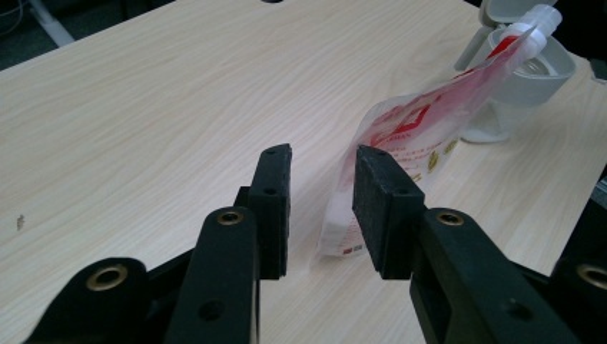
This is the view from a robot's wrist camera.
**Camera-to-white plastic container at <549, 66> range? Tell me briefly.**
Its depth is about 307 mm.

